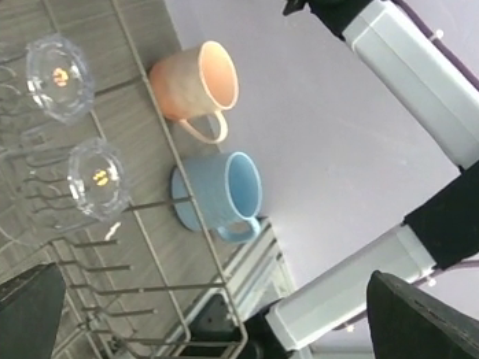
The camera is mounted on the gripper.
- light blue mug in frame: yes
